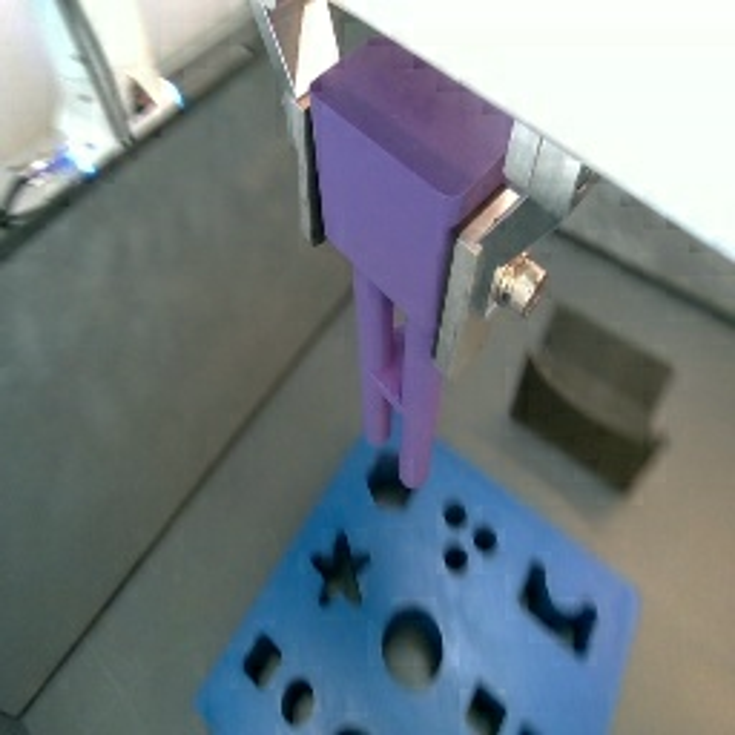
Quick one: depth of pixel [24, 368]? The depth at pixel [24, 368] is 34.5 cm.
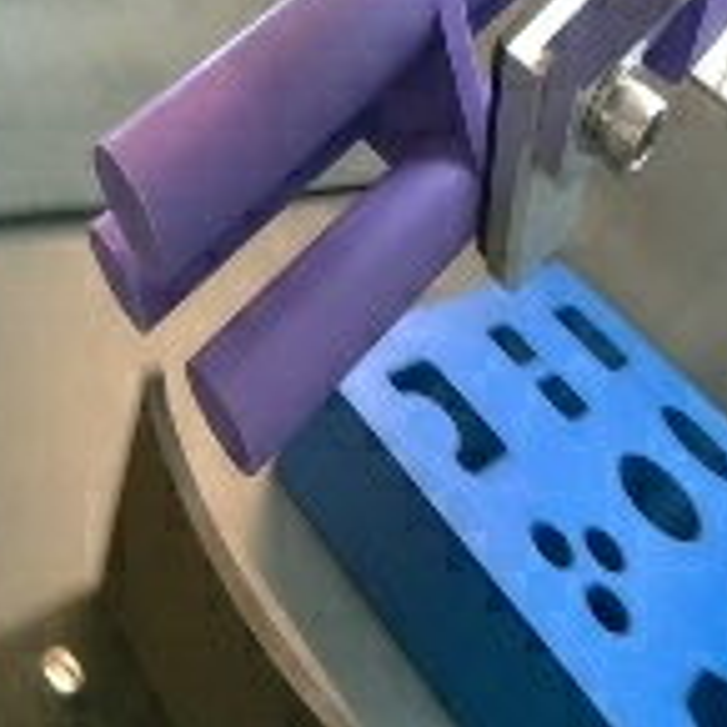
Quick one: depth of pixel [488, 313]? The depth at pixel [488, 313] is 40.4 cm.
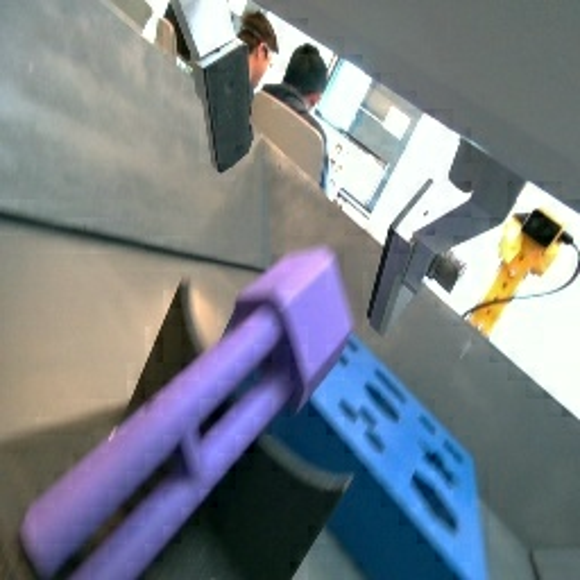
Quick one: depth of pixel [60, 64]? The depth at pixel [60, 64] is 33.0 cm.
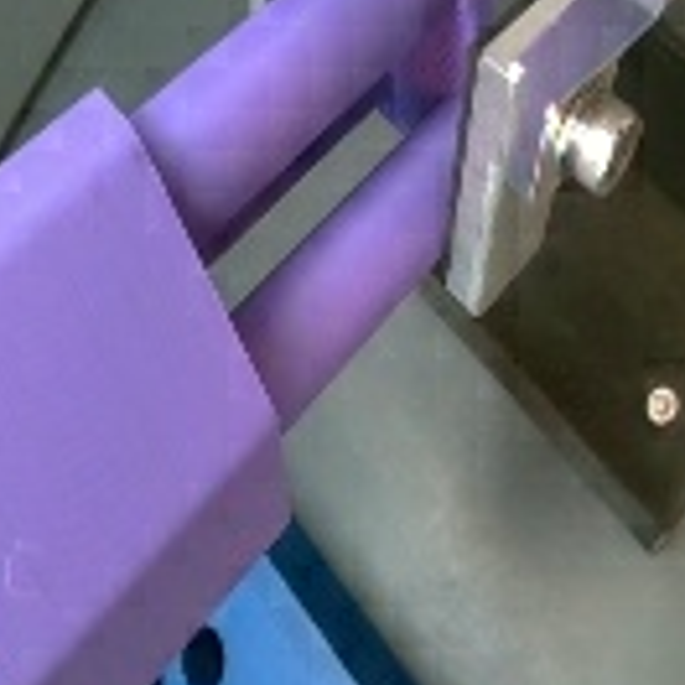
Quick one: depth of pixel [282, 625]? The depth at pixel [282, 625] is 28.2 cm.
